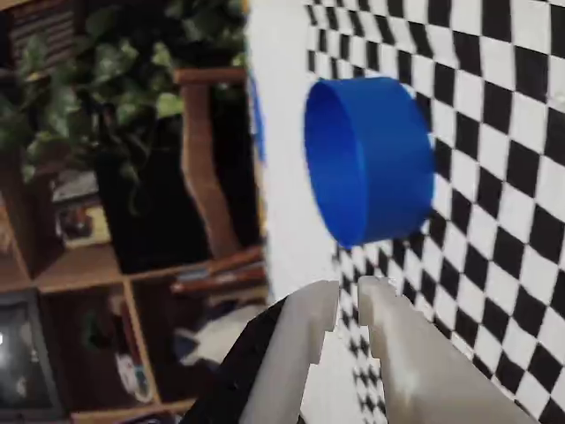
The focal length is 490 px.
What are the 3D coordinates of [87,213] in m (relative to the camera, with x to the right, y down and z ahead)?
(-0.674, 0.014, 1.277)

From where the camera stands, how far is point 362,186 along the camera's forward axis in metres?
0.339

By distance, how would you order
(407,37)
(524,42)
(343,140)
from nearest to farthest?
(524,42) < (407,37) < (343,140)

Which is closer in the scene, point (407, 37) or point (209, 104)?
point (407, 37)

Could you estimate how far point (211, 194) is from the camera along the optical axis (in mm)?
840

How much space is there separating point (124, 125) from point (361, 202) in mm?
784

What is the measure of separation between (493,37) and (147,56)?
896 millimetres

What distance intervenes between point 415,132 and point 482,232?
6.5cm

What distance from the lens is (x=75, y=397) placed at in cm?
139.4

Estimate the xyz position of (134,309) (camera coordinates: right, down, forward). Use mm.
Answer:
(-534, 295, 1299)

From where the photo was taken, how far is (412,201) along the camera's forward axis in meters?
0.254

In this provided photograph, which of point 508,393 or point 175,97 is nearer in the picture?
point 508,393

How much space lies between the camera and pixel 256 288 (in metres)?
1.505

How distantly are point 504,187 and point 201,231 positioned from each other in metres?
1.160

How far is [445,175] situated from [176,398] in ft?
4.631

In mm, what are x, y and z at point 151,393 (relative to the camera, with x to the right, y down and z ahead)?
(-508, 566, 1303)

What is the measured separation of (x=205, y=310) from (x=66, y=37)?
3.124 feet

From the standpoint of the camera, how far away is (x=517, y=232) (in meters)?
0.191

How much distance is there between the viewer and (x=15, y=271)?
131.8 cm

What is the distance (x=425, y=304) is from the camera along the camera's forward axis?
0.283 meters

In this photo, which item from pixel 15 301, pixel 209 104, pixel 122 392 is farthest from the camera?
pixel 122 392

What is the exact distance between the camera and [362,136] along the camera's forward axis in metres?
0.237

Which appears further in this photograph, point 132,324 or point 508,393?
point 132,324
